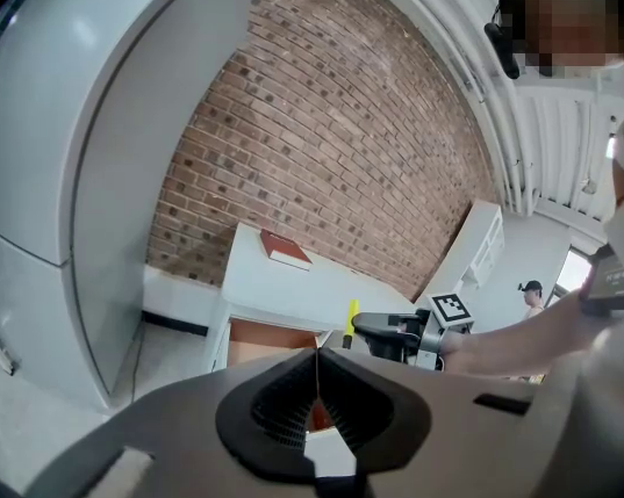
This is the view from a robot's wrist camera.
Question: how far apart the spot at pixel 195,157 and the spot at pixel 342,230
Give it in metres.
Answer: The distance of the spot at pixel 195,157 from the spot at pixel 342,230 is about 0.850 m.

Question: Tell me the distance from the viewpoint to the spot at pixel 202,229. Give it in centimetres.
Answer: The camera is separated from the spot at pixel 202,229 by 77.9 cm.

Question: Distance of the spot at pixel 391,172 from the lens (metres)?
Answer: From the lens, the spot at pixel 391,172 is about 1.016 m away.

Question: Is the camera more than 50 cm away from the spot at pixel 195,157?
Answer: yes

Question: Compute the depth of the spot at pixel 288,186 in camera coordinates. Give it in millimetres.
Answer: The distance between the lens and the spot at pixel 288,186 is 852 mm.

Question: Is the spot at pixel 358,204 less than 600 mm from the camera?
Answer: no

